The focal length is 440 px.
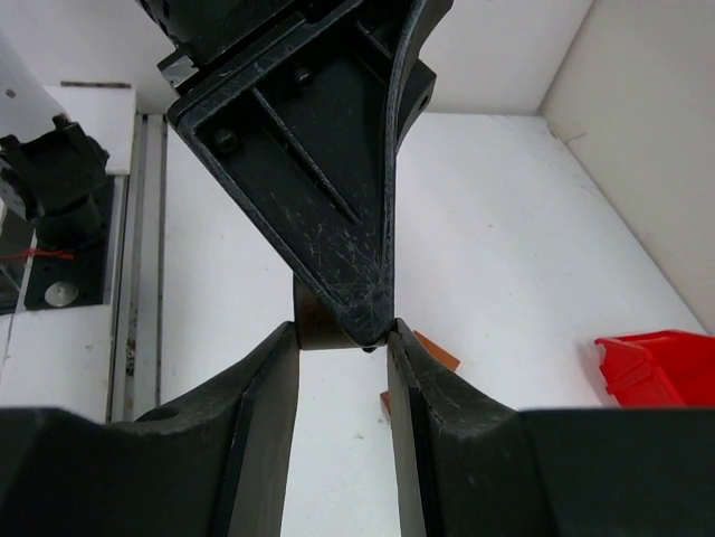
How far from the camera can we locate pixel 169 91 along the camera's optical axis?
0.695 m

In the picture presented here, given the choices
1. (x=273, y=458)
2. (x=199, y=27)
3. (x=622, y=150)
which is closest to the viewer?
(x=273, y=458)

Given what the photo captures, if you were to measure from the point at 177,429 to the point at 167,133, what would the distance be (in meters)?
0.680

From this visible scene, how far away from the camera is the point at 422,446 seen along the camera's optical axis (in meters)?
0.065

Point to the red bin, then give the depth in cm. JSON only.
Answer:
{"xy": [659, 369], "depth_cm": 44.9}

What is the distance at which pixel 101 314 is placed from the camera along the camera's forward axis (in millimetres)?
454

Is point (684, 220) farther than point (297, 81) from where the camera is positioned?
Yes

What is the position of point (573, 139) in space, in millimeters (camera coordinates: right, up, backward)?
(392, 242, -802)

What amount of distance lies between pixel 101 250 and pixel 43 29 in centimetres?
34.8

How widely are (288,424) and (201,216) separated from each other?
19.07 inches

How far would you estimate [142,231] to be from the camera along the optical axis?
1.743 feet

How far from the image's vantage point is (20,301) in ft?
1.468

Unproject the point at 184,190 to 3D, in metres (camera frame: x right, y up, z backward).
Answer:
(-0.230, 0.106, -0.578)

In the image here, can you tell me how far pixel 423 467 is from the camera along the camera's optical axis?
6.3 centimetres

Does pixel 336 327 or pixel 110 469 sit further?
pixel 336 327

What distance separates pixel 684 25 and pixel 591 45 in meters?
0.163

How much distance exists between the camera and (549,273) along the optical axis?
61.1 cm

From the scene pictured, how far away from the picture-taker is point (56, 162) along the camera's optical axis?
39.7 cm

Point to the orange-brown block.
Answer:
(439, 356)
